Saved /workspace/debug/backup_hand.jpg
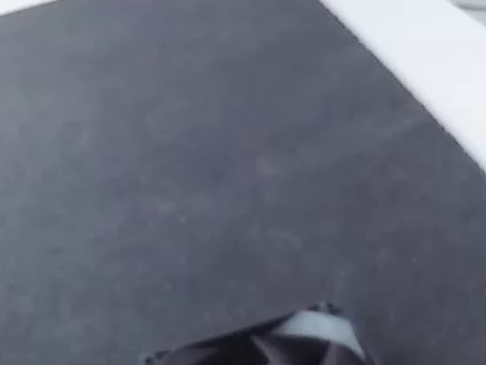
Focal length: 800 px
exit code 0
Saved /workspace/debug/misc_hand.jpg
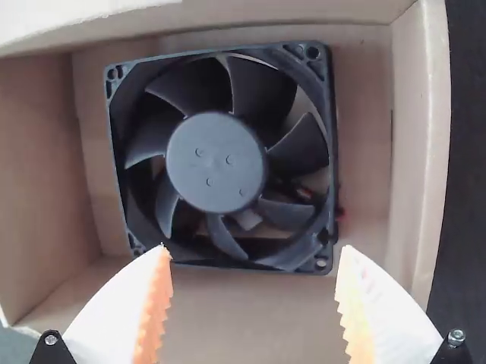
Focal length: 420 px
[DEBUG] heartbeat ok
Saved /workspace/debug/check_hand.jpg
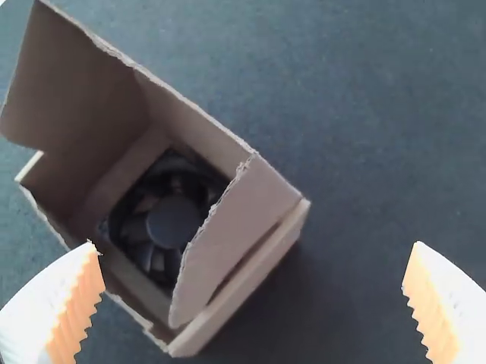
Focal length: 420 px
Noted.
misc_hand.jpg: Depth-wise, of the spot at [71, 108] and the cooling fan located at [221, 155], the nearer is the cooling fan located at [221, 155].
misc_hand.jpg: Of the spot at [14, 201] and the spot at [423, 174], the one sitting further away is the spot at [14, 201].
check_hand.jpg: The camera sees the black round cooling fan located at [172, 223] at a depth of 12.8 inches.
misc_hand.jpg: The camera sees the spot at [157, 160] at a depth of 7.8 inches.
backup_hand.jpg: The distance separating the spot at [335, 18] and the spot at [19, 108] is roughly 11.7 inches.
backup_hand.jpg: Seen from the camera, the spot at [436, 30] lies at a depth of 27.0 inches.
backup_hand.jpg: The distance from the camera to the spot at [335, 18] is 28.6 inches.
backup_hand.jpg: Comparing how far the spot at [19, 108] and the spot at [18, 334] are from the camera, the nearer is the spot at [18, 334].
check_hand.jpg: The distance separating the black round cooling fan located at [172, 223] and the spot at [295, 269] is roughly 4.1 inches.
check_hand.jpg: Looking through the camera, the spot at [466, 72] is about 16.1 inches away.
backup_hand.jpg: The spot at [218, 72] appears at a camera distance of 26.0 inches.
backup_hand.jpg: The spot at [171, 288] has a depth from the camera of 16.8 inches.
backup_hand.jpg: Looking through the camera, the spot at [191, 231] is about 18.5 inches away.
